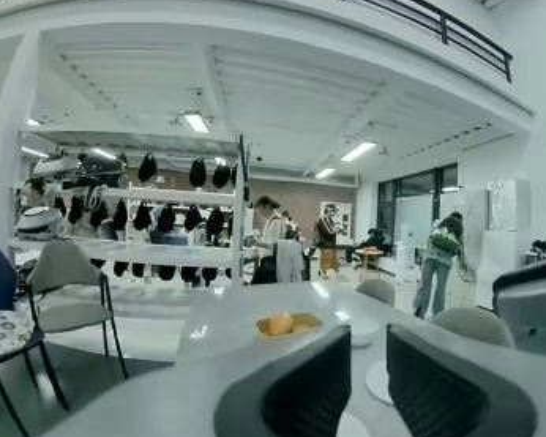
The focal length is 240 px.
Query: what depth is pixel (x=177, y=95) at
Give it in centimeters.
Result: 310.9
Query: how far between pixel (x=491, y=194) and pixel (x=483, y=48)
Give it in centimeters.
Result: 202.0
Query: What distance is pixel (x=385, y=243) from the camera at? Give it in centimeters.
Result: 458.1
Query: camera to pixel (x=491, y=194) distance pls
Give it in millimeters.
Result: 2081
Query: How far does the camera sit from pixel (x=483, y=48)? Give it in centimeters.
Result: 178.9
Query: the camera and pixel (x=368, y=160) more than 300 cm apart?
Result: yes
